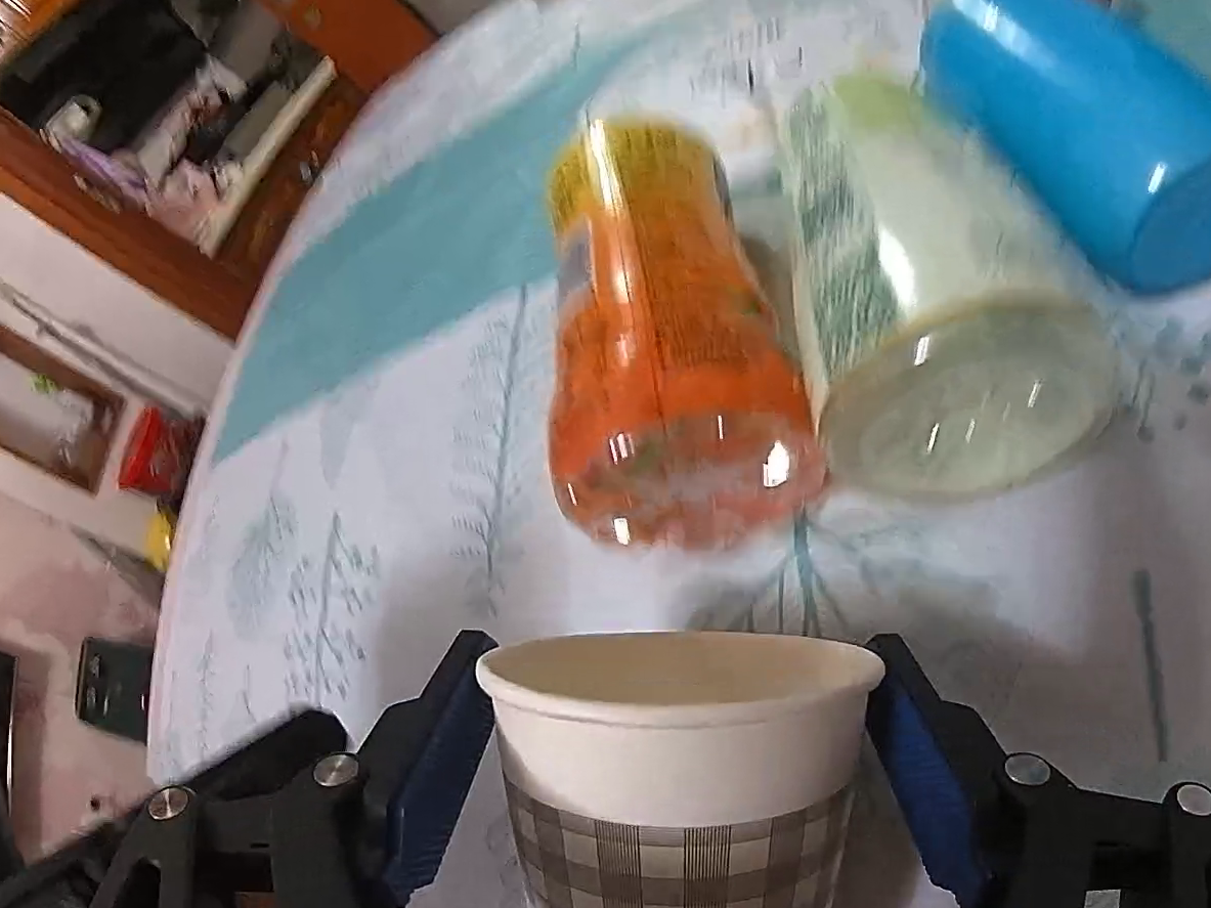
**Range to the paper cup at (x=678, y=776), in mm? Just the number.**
84

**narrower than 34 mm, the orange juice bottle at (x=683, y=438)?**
No.

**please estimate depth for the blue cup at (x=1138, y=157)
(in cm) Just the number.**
12.2

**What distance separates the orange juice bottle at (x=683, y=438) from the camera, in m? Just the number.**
0.151

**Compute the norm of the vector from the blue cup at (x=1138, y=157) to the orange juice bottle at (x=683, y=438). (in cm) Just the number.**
15.5

